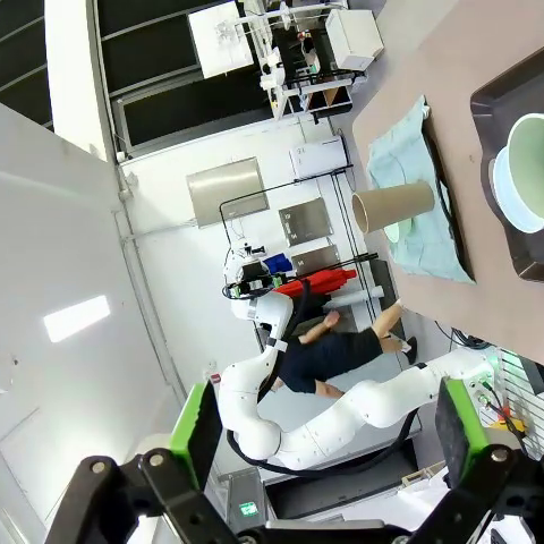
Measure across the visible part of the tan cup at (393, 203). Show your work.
Actual size ~ 6.8 cm
Opposite edges: (390, 188), (398, 221)
Size in pixels = sqrt((398 - 390)**2 + (221 - 188)**2) = 34 px
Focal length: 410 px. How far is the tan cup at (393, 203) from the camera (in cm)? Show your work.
Depth = focal length * actual size / size in pixels = 410 * 6.8 / 34 = 82.0 cm
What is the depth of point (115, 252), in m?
3.637
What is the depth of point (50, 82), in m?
3.332
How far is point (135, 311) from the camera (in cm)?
373.7
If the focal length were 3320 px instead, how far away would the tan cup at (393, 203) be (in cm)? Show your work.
Depth = focal length * actual size / size in pixels = 3320 * 6.8 / 34 = 664.0 cm
